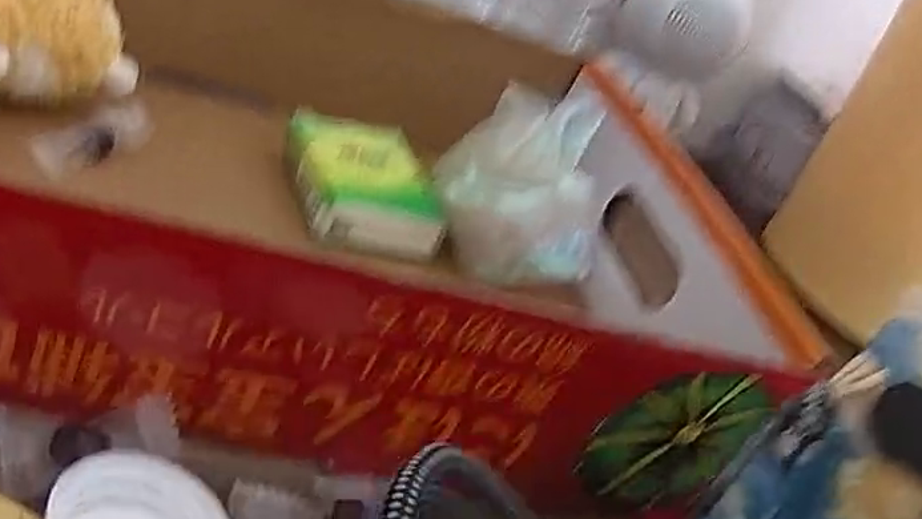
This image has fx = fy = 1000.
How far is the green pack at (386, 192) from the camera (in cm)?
38.2
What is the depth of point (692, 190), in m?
0.363
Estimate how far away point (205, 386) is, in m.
0.237
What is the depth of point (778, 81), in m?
0.626
